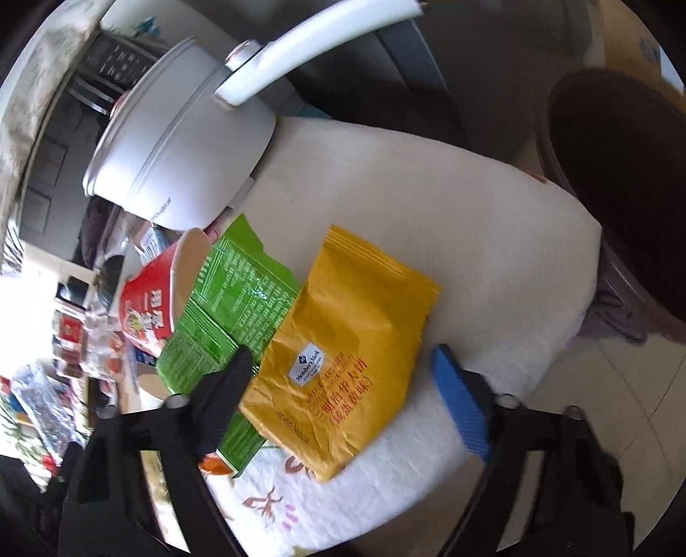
* **distance from camera to the point at column 547, row 258 (centimeters):** 9.9
* **the point at column 527, row 109 or the point at column 394, row 150 farther away:** point at column 527, row 109
* **the point at column 394, row 150 → the point at column 251, row 137 length (centimeters):** 17.3
* **camera-to-point at column 362, row 87 distance (centimeters):** 36.2
* **the point at column 257, row 477 z distance from camera (centimeters):** 15.2
* **dist the point at column 527, row 109 to the point at column 251, row 417 (centimeters):** 57.7
* **distance camera to the point at column 251, row 417 (centimeters):** 13.0
